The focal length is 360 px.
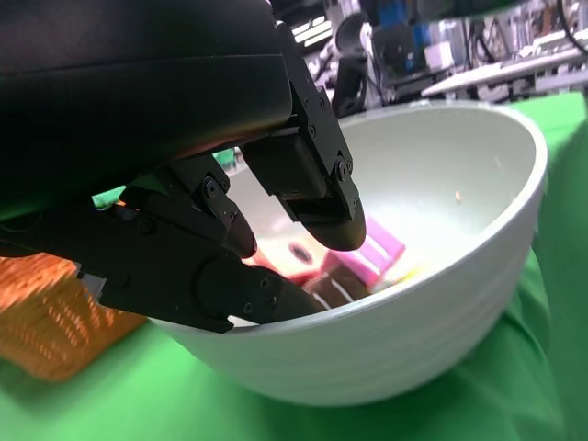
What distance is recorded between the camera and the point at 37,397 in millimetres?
268

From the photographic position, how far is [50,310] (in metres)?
0.25

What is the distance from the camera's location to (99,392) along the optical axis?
249mm

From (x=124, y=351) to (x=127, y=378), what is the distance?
0.04 meters

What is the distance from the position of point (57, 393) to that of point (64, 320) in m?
0.06

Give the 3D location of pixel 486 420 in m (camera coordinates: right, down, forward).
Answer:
(0.077, 0.082, 0.147)

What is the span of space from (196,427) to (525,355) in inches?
6.84

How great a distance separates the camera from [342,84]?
6.751 feet

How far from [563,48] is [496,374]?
1.83 meters

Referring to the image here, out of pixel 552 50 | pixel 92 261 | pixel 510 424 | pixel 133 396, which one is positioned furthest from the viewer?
pixel 552 50

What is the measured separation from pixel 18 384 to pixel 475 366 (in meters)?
0.34

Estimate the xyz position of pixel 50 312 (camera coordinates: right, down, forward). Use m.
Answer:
(-0.176, 0.065, 0.252)

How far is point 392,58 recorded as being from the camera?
3.45 m

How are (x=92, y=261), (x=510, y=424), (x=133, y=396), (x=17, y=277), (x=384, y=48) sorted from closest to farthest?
(x=92, y=261) < (x=510, y=424) < (x=133, y=396) < (x=17, y=277) < (x=384, y=48)

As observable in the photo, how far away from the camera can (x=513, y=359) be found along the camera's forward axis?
0.566ft

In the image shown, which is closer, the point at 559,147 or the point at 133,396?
the point at 133,396

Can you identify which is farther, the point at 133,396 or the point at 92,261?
the point at 133,396

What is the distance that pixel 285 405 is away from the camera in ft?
0.61

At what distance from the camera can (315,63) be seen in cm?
254.6

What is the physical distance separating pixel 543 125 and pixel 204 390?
1.845 feet

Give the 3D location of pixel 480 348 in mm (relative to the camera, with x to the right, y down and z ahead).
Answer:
(92, 65, 181)

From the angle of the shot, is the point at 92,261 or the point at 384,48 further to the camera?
the point at 384,48

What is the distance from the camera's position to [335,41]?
1.98 metres
